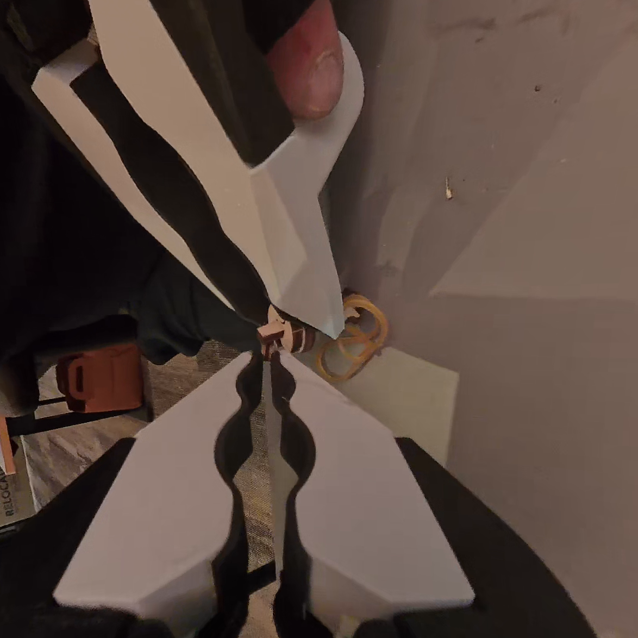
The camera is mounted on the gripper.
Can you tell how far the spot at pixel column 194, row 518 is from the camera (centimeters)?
6.9 cm
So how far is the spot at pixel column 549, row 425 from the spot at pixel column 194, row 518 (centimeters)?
9.9 cm
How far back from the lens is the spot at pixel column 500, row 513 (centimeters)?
13.1 cm
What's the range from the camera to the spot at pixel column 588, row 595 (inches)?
4.5 in
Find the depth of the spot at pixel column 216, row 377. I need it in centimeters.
11.1 cm
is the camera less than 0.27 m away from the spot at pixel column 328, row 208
Yep
